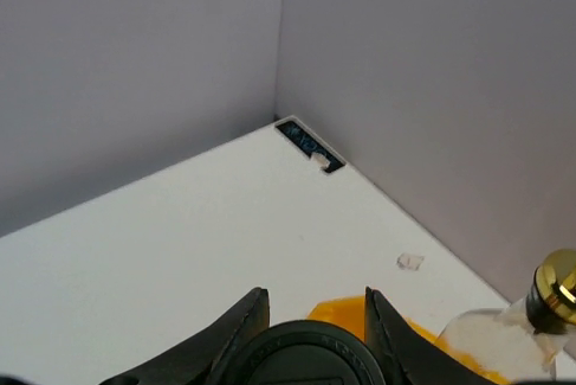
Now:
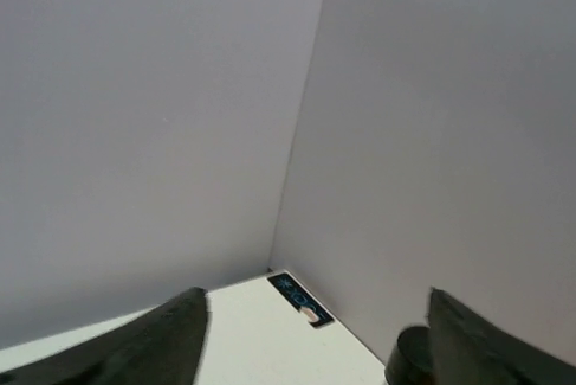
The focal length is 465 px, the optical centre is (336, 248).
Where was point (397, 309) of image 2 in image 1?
[408, 151]
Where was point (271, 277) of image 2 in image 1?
[278, 125]
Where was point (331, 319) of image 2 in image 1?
[343, 164]
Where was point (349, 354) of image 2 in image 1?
[363, 197]
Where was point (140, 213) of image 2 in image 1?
[135, 75]
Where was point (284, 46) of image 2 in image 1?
out of view
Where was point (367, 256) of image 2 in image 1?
[374, 98]
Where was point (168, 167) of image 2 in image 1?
[154, 20]
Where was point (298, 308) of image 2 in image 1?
[309, 155]
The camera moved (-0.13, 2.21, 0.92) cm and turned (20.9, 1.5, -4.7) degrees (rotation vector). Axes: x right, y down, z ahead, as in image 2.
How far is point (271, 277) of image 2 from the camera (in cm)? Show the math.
In image 1: (278, 125)
Lens distortion: small
With the camera's turn undone = (278, 125) rotated by (-20.9, -1.5, 4.7) degrees = (270, 293)
Disparity in y = 293 - 277 = 16 px
Pixels from centre = 293 - 248 = 45 px
Depth = (focal length * move down - pixels from centre * move ahead) / disparity = (465 * 2.21 - 45 * 0.92) / 16 = (1027.65 - 41.4) / 16 = 986.25 / 16 = 61.6 cm
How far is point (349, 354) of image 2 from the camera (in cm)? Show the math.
In image 1: (363, 197)
Lens distortion: small
With the camera's turn undone = (363, 197) rotated by (-20.9, -1.5, 4.7) degrees = (348, 371)
Disparity in y = 371 - 354 = 17 px
Pixels from centre = 371 - 248 = 123 px
Depth = (focal length * move down - pixels from centre * move ahead) / disparity = (465 * 2.21 - 123 * 0.92) / 17 = (1027.65 - 113.16) / 17 = 914.49 / 17 = 53.8 cm
